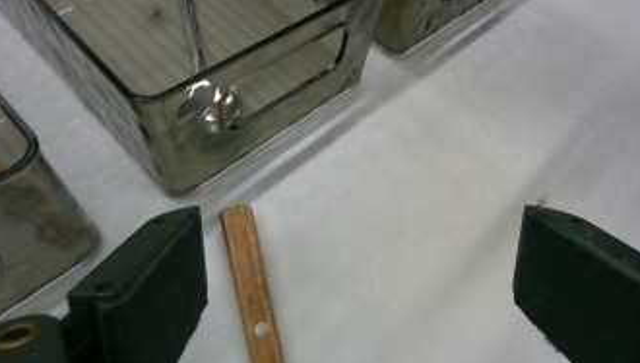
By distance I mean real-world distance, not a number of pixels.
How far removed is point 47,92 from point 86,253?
11.3cm

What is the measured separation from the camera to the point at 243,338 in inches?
7.46

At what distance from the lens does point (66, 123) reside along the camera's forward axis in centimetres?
24.1

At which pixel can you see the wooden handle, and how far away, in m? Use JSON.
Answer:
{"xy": [258, 321], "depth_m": 0.185}

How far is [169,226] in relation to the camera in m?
0.088

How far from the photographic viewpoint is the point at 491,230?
0.237 metres

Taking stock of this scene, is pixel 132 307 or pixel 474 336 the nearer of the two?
pixel 132 307

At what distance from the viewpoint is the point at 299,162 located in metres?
0.246

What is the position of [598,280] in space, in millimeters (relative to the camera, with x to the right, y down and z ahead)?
(50, 18, 73)

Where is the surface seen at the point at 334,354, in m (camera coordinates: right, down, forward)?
(0.007, 0.080, 0.190)

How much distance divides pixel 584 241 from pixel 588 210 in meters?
0.211

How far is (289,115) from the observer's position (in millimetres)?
245

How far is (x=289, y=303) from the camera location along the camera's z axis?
7.91 inches

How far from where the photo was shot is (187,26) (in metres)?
0.292

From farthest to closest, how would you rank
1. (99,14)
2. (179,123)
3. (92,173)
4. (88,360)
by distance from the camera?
1. (99,14)
2. (92,173)
3. (179,123)
4. (88,360)

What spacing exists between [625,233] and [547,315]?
21.0 cm

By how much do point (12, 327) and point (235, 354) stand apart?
0.135m

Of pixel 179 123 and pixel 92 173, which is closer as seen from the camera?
pixel 179 123
